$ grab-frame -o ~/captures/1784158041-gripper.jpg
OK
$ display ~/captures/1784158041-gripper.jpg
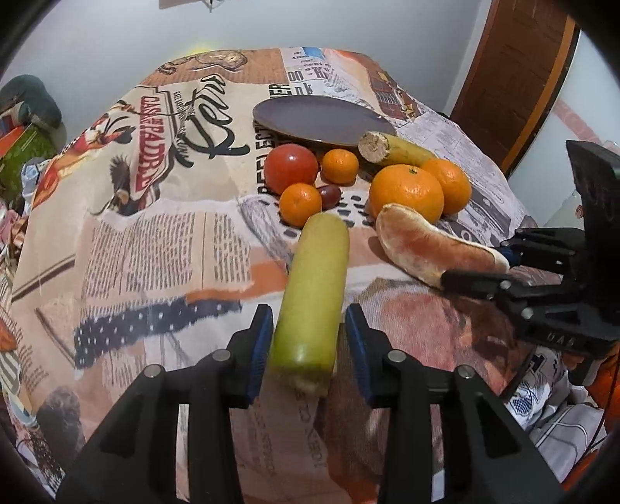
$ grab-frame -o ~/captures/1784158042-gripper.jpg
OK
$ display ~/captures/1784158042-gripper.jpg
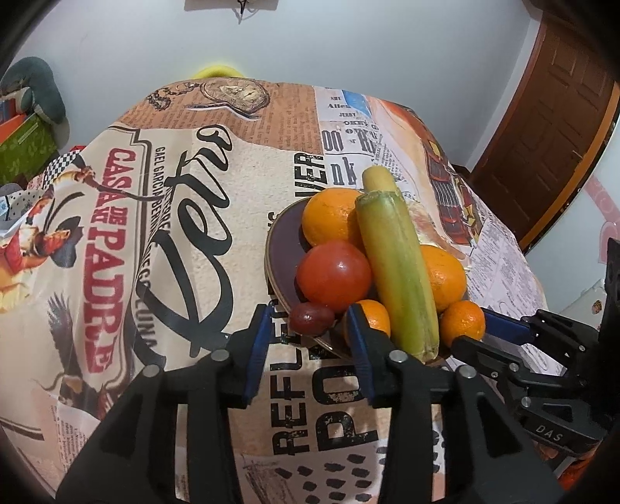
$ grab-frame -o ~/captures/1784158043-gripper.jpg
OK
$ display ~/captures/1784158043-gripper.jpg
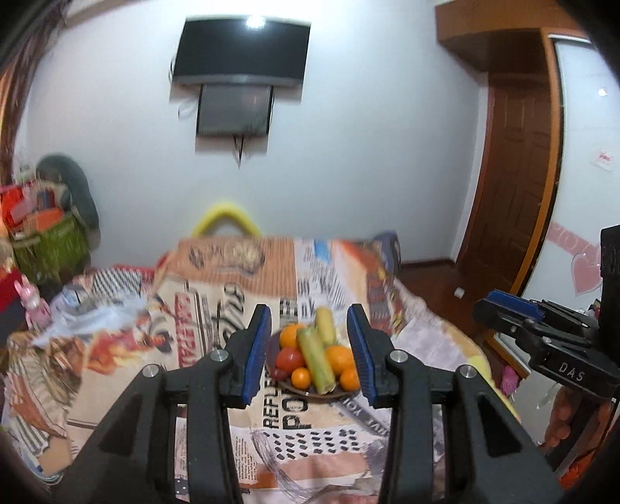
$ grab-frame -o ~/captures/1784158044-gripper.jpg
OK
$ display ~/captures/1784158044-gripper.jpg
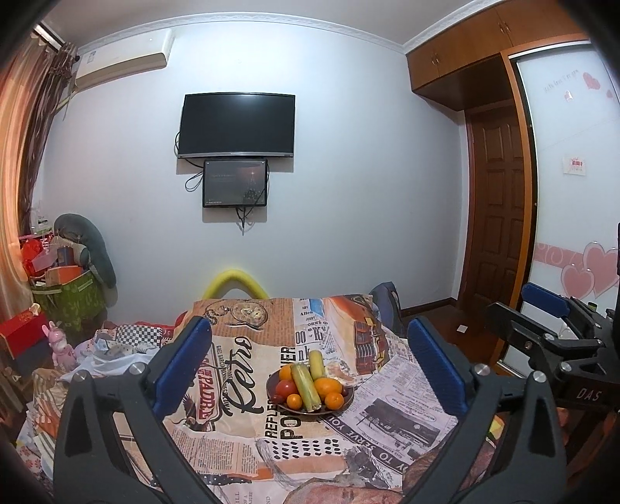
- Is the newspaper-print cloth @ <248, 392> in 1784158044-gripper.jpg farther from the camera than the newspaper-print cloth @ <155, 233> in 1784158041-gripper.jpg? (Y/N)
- Y.
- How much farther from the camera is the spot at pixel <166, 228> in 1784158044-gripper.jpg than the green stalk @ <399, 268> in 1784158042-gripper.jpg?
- 118.2 centimetres.
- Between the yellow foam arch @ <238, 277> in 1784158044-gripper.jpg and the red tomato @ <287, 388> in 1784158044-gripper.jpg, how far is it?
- 113.9 centimetres.
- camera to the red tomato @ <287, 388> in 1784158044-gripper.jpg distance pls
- 42.4 centimetres.
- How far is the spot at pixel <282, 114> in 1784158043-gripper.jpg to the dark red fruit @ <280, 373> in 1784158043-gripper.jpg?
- 130.4 centimetres.
